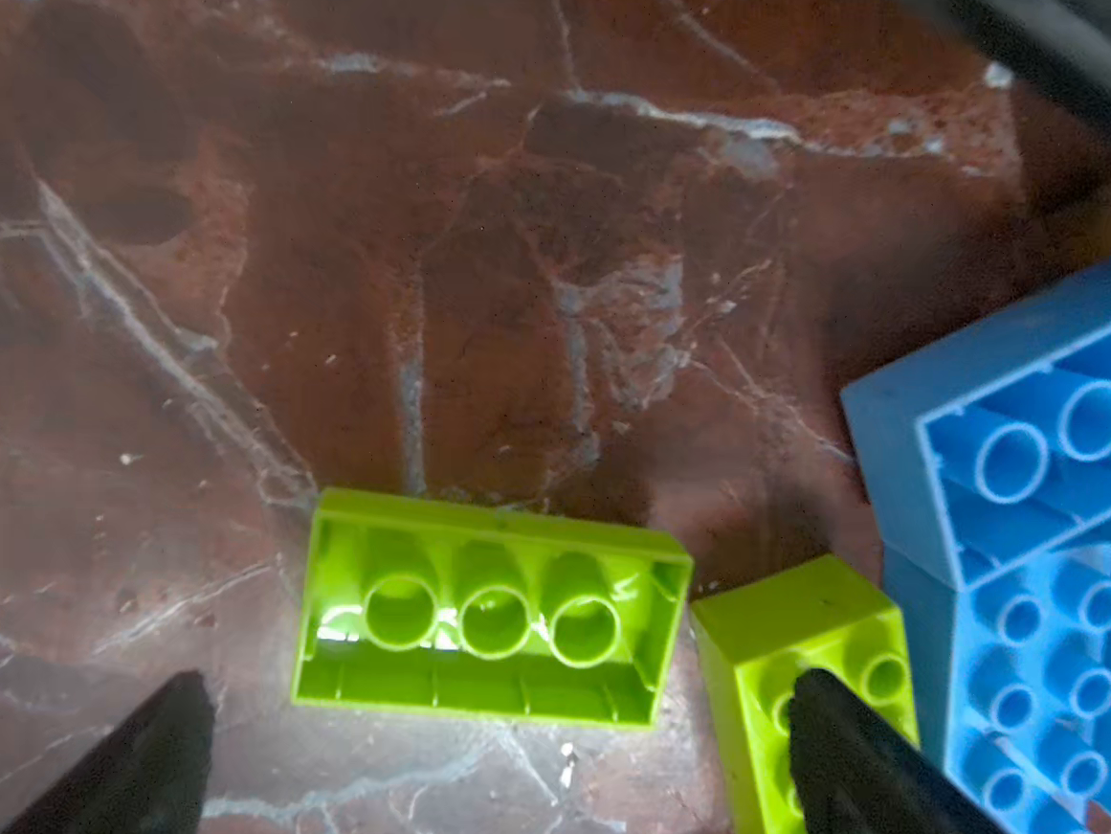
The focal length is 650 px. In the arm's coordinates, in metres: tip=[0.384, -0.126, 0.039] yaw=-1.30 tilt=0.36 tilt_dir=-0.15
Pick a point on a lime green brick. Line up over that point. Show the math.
Lime green brick: at (481, 613)
Spot straight below the gripper: (487, 647)
Gap right in the image ~ 0.000 m
Gap up in the image ~ 0.005 m
Image right, in the arm's axes = (cos(yaw), sin(yaw)) = (cos(-1.30), sin(-1.30)) = (0.267, -0.964)
Image up, in the arm's axes = (-sin(yaw), cos(yaw)) = (0.964, 0.267)
Move = gap right * image right + gap up * image up = 0.000 * (0.267, -0.964) + 0.005 * (0.964, 0.267) = (0.005, 0.001) m
New position = tip + move = (0.384, -0.126) + (0.005, 0.001) = (0.389, -0.125) m
Length of the move = sqrt(0.005**2 + 0.001**2) = 0.005 m
Lined up already (within 0.02 m)? 0.005 < 0.02, so yes
